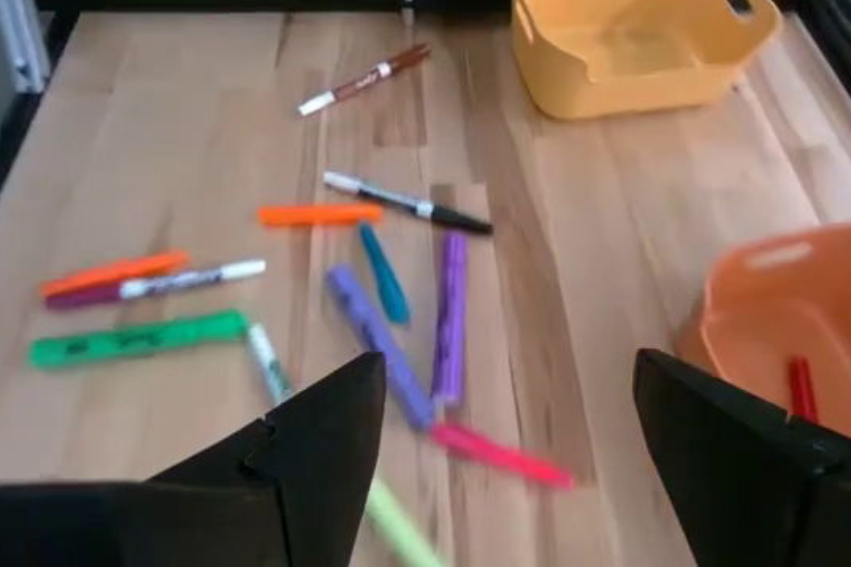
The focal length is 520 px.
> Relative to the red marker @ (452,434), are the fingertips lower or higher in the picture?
higher
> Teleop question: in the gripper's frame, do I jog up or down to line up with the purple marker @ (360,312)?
down
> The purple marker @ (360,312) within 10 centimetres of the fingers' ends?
no
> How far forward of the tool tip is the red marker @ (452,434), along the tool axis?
0.153 metres
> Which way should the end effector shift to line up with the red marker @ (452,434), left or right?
left
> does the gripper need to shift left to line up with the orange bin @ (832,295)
no
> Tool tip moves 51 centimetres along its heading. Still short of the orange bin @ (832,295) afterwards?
no
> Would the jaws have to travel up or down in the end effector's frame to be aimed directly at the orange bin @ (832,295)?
down
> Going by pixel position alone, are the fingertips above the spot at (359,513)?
yes
